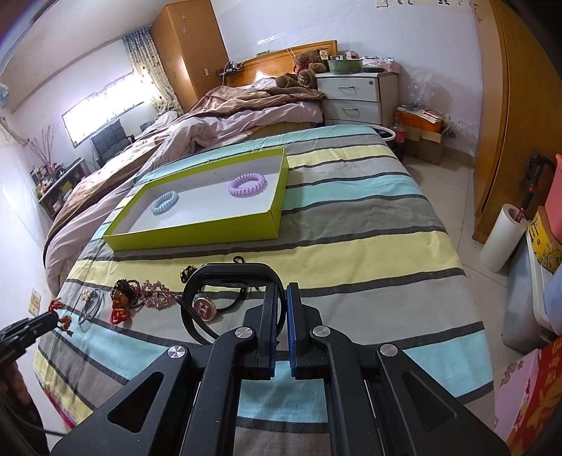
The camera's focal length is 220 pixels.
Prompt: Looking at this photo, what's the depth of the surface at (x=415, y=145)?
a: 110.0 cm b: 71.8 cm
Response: a: 110.0 cm

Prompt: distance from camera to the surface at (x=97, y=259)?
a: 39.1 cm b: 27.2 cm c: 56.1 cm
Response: b: 27.2 cm

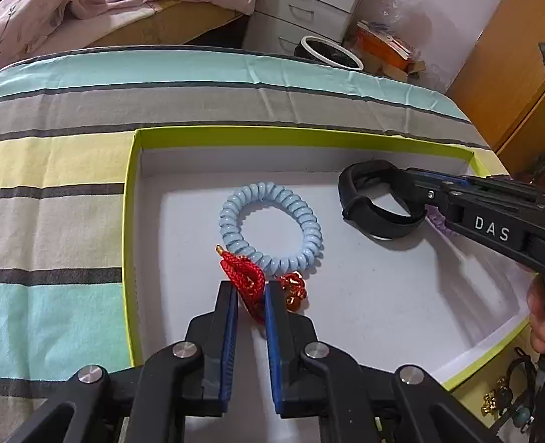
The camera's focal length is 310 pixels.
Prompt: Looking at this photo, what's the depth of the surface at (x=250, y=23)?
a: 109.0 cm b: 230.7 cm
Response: a: 109.0 cm

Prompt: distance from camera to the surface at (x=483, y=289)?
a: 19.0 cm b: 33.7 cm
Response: a: 19.0 cm

